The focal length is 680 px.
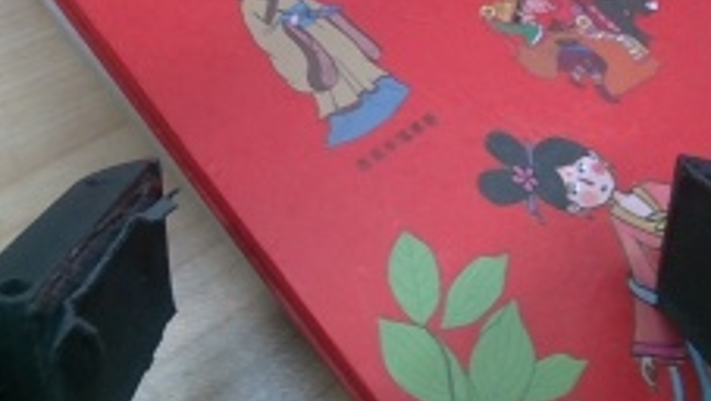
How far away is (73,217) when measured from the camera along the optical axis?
7.5 centimetres

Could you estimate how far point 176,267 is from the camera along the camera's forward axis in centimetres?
13.6

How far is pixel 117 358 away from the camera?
0.251ft

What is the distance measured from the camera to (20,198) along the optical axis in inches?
5.55

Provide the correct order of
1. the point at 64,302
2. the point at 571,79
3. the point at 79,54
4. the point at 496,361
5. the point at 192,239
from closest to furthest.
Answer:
the point at 64,302
the point at 496,361
the point at 571,79
the point at 192,239
the point at 79,54

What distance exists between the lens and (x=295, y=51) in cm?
11.1

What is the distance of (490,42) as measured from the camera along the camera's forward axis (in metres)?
0.116

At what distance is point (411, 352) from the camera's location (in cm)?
8.9

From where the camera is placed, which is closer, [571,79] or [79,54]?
[571,79]

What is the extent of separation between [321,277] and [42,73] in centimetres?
10.2

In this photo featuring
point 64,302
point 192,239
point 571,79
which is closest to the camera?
point 64,302

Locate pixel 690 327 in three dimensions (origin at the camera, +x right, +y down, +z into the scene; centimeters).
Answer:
(4.3, 1.6, 8.8)

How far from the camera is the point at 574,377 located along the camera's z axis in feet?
0.293

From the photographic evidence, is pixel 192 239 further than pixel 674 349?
Yes

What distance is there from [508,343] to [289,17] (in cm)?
6.4

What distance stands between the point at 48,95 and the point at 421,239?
4.05 inches

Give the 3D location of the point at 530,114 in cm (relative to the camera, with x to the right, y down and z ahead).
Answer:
(2.8, -1.4, 10.7)

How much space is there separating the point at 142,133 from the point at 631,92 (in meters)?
0.101

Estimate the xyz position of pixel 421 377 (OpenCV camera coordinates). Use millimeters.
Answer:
(8, 22, 88)

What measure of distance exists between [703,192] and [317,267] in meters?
0.050

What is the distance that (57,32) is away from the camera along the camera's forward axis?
0.163m

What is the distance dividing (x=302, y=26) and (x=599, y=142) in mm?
52

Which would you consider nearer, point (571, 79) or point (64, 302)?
point (64, 302)
